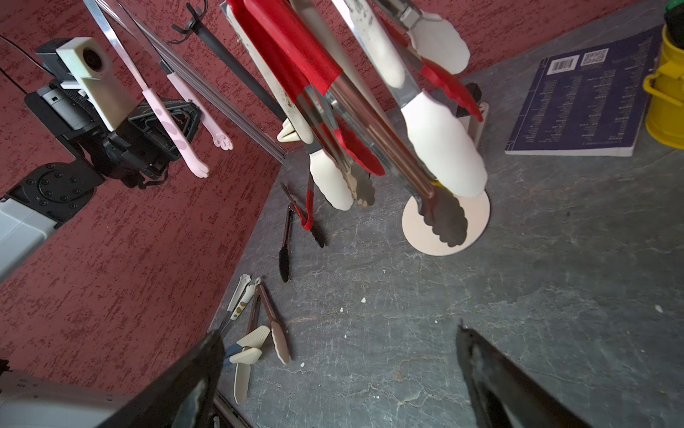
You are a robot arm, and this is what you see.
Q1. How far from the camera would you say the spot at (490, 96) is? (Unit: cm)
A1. 45.9 cm

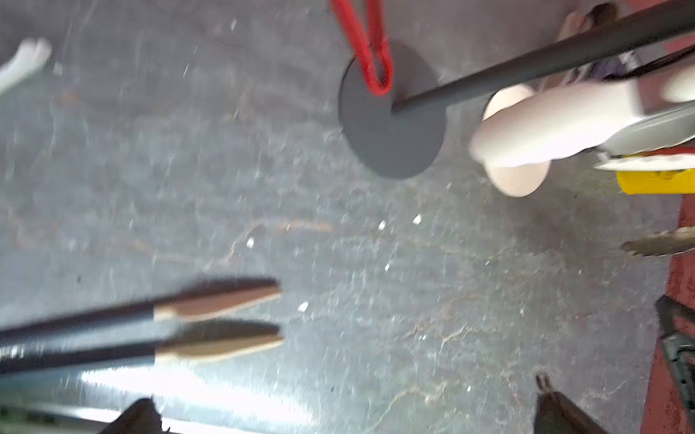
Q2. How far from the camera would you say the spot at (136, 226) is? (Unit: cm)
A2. 30.9 cm

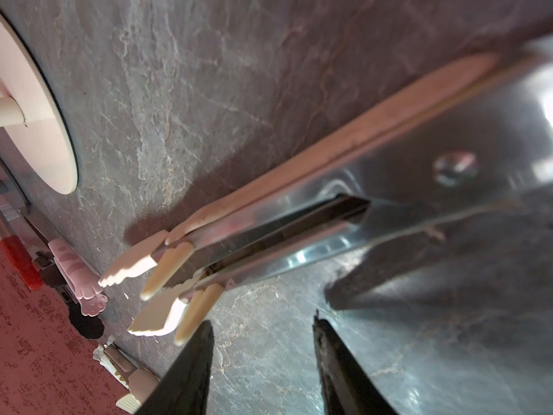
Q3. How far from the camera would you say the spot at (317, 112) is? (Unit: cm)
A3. 6.9 cm

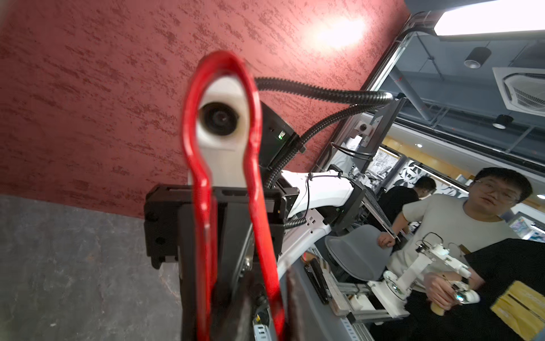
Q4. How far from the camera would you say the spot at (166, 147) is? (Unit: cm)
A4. 56.2 cm

